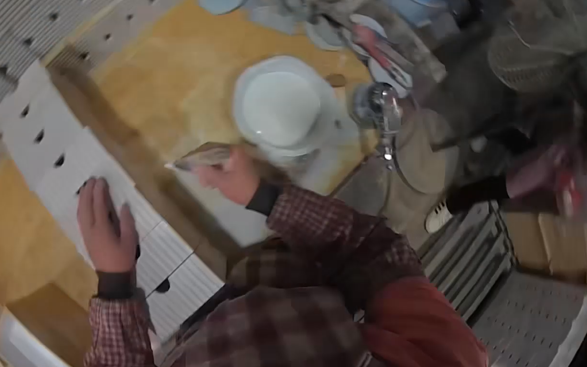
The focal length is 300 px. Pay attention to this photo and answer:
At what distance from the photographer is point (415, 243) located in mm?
1388

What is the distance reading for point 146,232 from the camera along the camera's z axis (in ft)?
1.226

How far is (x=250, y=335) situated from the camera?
253mm

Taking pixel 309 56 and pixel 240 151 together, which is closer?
pixel 240 151

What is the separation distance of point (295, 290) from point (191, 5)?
0.599 metres

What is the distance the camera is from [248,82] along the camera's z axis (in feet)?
1.805

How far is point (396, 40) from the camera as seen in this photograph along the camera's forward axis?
69.7 centimetres

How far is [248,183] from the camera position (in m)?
0.370

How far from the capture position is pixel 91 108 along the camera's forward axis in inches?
19.18

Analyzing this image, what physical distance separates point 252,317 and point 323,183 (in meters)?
0.391

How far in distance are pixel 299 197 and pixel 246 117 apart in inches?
10.29

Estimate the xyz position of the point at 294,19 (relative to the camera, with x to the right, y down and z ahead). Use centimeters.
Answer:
(1.4, -37.9, 61.4)

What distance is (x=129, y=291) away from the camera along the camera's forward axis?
35.1 cm

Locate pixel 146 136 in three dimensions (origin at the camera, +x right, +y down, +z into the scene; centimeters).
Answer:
(-29.7, -9.6, 54.7)

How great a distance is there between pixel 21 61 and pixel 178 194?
416mm

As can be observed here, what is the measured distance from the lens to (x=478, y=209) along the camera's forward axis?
53.32 inches

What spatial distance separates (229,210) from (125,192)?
0.261 meters

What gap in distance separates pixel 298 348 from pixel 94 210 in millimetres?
313

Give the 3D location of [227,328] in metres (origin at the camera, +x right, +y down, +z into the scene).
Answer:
(-0.063, 0.150, 0.273)
